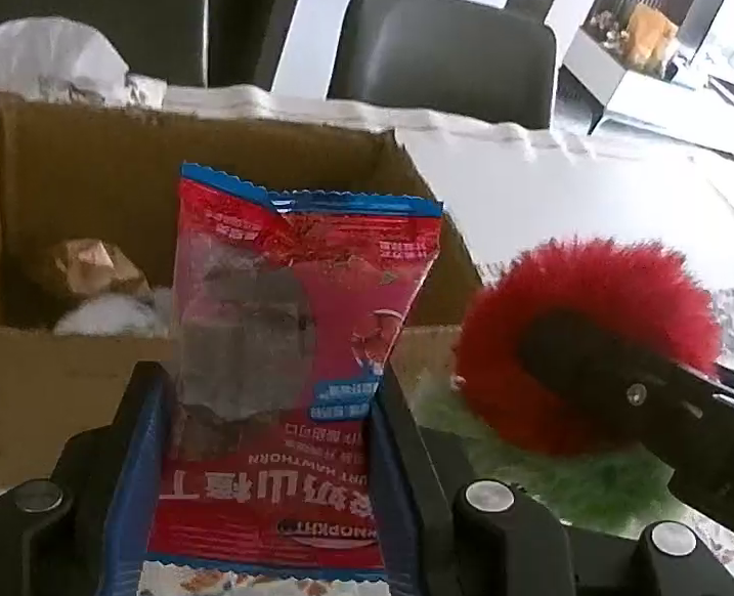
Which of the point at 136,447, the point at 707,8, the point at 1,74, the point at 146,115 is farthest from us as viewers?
the point at 707,8

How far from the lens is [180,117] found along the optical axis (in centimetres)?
31.3

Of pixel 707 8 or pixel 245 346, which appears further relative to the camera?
pixel 707 8

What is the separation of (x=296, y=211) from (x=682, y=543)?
88 mm

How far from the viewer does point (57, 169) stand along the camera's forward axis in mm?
306

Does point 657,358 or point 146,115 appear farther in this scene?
point 146,115

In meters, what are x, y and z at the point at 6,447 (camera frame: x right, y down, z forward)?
(-0.163, 0.074, 0.253)

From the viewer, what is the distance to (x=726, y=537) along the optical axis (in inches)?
17.97

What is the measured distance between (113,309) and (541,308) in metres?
0.245

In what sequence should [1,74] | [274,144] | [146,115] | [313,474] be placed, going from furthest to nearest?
[1,74]
[274,144]
[146,115]
[313,474]

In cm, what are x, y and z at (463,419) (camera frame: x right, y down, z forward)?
(2.5, 3.1, 15.6)

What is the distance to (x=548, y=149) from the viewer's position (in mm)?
789

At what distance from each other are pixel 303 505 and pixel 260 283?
41 millimetres

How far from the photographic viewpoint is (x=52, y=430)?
0.816 feet

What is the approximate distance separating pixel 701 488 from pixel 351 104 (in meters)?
0.640

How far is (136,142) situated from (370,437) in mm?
260

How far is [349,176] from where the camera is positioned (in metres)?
0.379

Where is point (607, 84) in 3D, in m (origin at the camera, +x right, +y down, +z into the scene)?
(1.098, -0.900, 2.541)

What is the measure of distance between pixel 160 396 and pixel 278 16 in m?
1.502

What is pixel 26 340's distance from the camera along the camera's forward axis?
198mm

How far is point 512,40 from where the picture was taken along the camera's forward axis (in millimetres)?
815

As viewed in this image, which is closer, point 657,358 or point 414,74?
point 657,358

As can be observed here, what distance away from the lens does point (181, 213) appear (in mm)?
117
